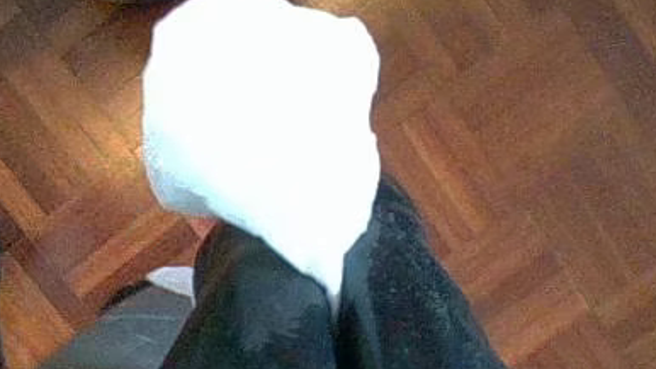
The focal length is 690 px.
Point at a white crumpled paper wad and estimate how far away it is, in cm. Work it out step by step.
Location: (260, 116)
Opposite edges: (141, 87), (380, 175)
Size in pixels = √((380 - 141)² + (175 - 87)²) = 255 px
Physical size ≈ 2.6 cm
Distance from the camera = focal length × physical size / size in pixels = 690 × 2.6 / 255 = 7.0 cm
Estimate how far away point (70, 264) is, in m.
0.67
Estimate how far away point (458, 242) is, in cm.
68.5
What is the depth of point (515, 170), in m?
0.66
